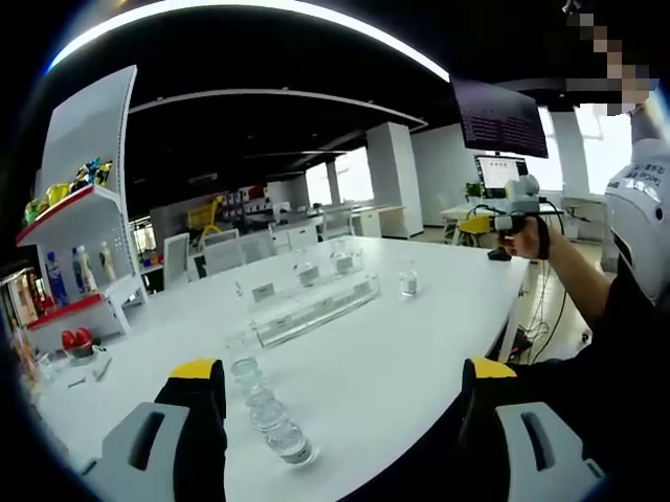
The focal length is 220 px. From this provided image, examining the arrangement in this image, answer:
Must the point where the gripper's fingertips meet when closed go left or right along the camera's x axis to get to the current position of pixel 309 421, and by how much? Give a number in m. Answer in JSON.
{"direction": "left", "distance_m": 0.041}

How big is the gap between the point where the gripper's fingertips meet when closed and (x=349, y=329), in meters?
0.345

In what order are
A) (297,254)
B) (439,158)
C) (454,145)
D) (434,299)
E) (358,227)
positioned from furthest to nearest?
(439,158)
(454,145)
(358,227)
(297,254)
(434,299)

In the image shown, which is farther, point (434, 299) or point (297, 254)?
point (297, 254)

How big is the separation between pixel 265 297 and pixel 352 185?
554.6 centimetres

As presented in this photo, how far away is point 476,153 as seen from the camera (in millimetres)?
3928

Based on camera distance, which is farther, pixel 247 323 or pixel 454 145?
pixel 454 145

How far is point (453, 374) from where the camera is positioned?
269 millimetres

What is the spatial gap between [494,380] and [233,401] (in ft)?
1.174

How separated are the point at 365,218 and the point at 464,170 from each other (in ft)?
9.796

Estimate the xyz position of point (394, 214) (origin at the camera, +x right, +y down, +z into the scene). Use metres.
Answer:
(1.094, -0.843, 4.517)

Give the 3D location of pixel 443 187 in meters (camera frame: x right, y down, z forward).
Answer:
(2.490, -1.656, 4.870)

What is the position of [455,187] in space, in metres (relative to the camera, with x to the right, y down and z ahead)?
(2.712, -1.605, 4.611)

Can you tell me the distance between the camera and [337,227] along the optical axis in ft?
10.095

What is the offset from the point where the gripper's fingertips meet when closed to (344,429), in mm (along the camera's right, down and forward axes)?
(6, 169, 92)

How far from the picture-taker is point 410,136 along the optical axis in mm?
5119

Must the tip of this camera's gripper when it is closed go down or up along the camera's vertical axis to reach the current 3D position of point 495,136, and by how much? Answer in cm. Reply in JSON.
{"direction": "up", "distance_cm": 57.8}

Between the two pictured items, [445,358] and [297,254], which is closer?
[445,358]

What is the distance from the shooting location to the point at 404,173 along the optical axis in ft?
14.273

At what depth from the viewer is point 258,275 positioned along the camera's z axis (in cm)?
96.3

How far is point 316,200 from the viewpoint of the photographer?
5.771 meters

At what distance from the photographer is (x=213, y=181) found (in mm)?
4919

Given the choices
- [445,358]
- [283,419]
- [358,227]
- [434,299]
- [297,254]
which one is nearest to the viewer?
[283,419]

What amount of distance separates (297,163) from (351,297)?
6.163 m

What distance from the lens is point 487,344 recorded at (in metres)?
0.306

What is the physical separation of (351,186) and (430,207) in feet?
7.077

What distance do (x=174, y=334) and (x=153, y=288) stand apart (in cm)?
232.7
